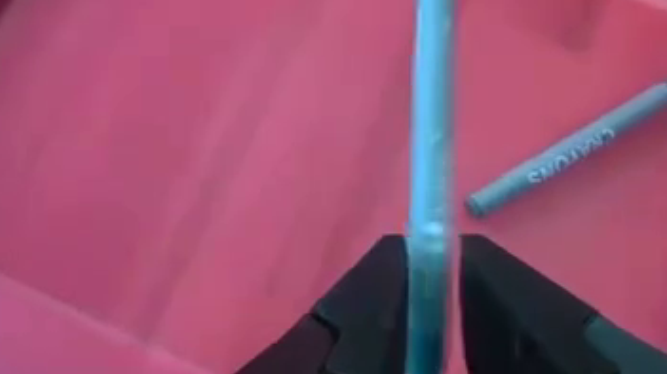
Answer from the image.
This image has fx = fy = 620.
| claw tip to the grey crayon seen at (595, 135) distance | 4in |
